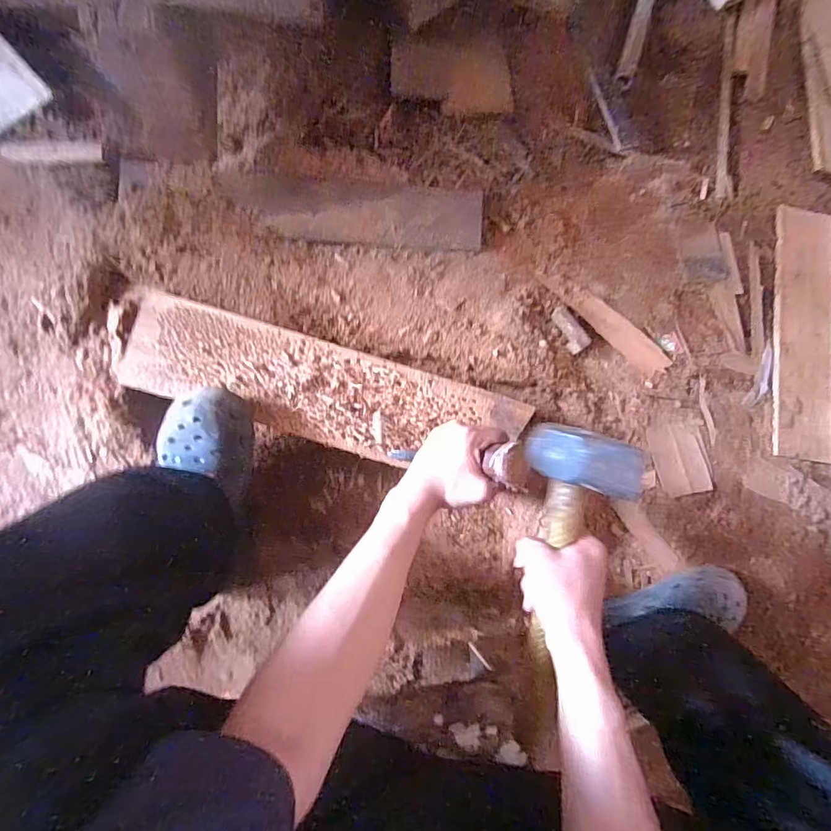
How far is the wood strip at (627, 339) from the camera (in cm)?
70.2
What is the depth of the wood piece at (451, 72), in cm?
69.4
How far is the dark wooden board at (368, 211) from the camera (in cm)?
63.3
